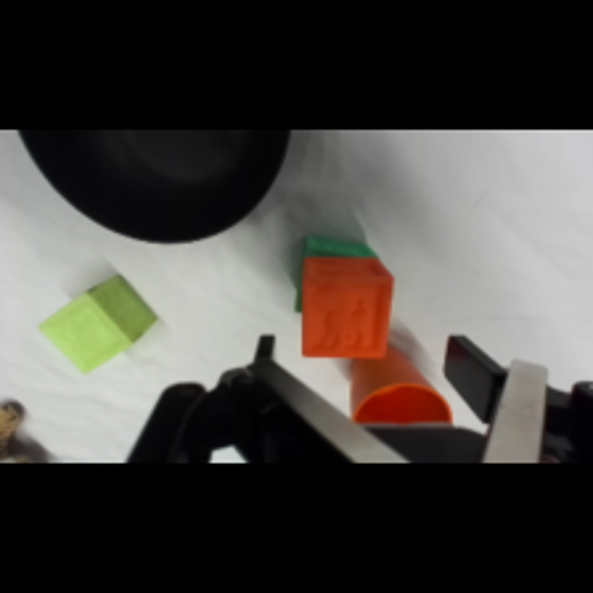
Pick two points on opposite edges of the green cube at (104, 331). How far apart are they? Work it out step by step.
Actual span ~ 5.2 cm
Edge pixels: (80, 299), (120, 352)
Span in the image = sqrt((120 - 80)**2 + (352 - 299)**2) = 66 px
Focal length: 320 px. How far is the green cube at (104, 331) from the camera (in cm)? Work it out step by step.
Distance from the camera = focal length * actual span / span in the image = 320 * 5.2 / 66 = 25.2 cm
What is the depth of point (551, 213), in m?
0.276
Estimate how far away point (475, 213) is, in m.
0.277
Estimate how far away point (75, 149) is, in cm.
23.3
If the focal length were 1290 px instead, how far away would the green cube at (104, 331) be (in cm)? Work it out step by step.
Distance from the camera = focal length * actual span / span in the image = 1290 * 5.2 / 66 = 101.6 cm
